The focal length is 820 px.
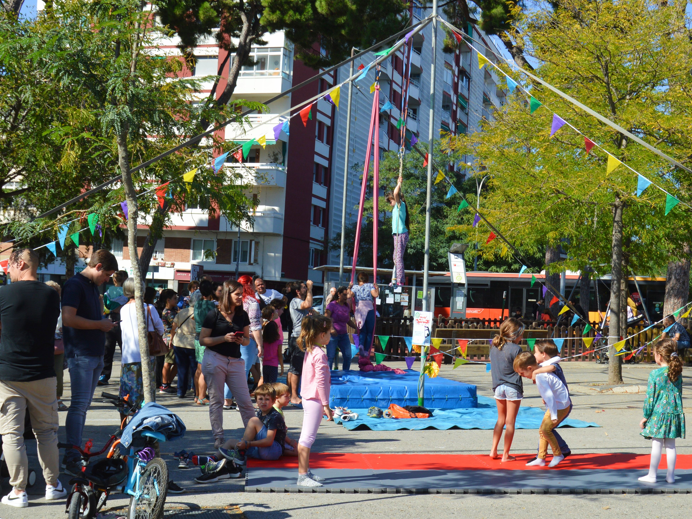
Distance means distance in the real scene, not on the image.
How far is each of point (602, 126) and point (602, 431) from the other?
259 inches

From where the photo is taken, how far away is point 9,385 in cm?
579

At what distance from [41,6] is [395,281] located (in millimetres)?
20357

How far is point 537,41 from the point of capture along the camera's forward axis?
50.8 ft

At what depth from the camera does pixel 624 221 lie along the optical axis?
15.5 m

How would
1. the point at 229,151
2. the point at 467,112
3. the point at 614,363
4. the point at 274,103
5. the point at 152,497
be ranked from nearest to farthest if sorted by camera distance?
the point at 152,497 < the point at 229,151 < the point at 614,363 < the point at 274,103 < the point at 467,112

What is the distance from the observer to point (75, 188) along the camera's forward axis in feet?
49.7

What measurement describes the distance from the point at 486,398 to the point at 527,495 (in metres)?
6.66

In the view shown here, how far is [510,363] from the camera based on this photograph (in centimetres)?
821

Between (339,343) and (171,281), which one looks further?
(171,281)

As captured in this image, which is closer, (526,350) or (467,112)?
(526,350)

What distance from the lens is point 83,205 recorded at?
16.8 meters

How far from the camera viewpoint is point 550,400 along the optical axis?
26.2 feet

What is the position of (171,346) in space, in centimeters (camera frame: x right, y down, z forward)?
(-281, 140, 1342)

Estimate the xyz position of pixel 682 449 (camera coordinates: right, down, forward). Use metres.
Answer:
(3.99, 2.25, 9.37)

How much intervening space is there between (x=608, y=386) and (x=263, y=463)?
954cm

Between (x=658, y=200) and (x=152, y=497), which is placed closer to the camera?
(x=152, y=497)

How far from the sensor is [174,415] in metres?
5.54

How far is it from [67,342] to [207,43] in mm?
35243

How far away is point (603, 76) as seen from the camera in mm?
14961

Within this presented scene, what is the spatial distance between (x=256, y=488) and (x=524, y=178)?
10.4 metres

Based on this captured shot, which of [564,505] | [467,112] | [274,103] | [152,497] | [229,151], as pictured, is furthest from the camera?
[467,112]

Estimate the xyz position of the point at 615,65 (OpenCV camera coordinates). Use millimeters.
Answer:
(4975, -3585, 14812)
